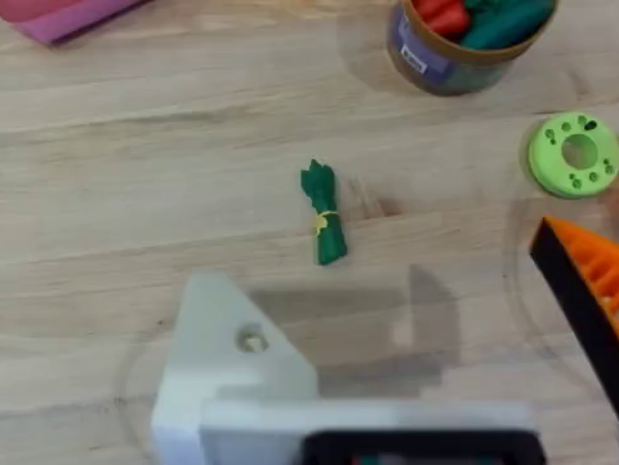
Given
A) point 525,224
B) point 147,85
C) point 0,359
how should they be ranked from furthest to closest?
point 147,85 → point 525,224 → point 0,359

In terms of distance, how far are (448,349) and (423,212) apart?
142mm

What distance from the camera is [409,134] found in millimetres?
522

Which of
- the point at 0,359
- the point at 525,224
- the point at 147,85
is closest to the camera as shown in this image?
the point at 0,359

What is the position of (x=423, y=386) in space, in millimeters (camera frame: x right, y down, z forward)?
(109, 148, 448)

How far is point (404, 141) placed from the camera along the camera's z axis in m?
0.520

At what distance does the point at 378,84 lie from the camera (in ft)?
1.769

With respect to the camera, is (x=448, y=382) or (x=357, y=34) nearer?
(x=448, y=382)

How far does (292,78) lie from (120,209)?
9.41 inches

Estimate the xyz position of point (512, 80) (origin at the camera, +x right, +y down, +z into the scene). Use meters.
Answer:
(0.236, -0.176, 0.545)

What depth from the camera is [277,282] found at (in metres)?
0.473

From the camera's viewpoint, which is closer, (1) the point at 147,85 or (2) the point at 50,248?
(2) the point at 50,248

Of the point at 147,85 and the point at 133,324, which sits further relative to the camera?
the point at 147,85

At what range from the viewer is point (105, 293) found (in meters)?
0.464

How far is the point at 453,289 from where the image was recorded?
0.475m

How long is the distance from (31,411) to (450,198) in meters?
0.460

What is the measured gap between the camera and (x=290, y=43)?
55.4 centimetres

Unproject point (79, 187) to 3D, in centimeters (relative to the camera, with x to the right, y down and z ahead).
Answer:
(-24.4, -4.7, 50.0)

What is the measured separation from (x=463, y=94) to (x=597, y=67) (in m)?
0.168

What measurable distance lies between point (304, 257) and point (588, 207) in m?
0.310

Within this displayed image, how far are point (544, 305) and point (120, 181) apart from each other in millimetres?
458

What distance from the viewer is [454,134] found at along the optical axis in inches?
20.60

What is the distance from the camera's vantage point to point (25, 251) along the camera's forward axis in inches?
18.73
